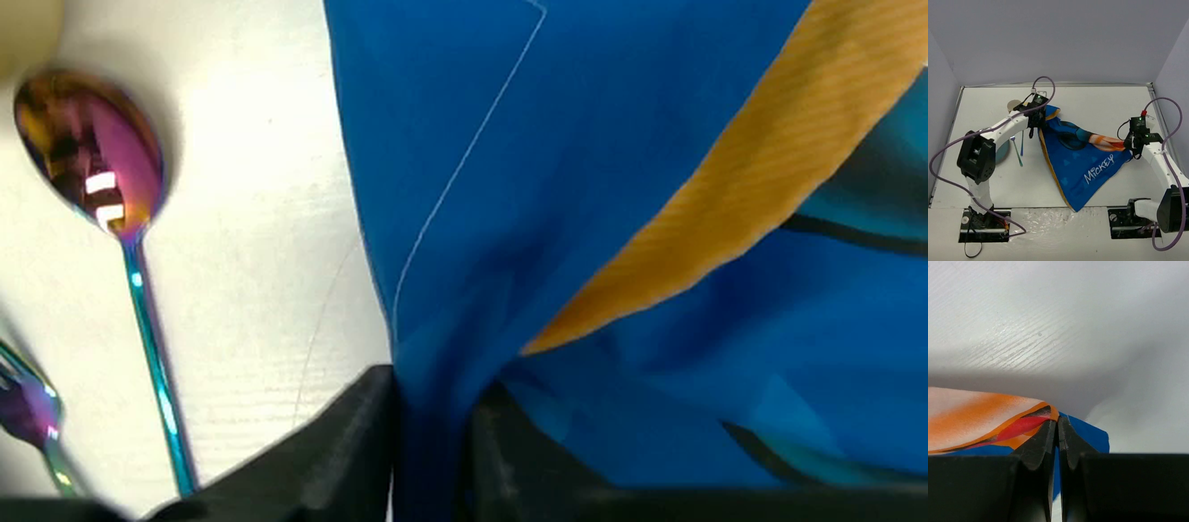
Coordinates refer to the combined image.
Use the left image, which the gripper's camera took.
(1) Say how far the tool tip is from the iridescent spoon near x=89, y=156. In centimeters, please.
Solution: 12.7 cm
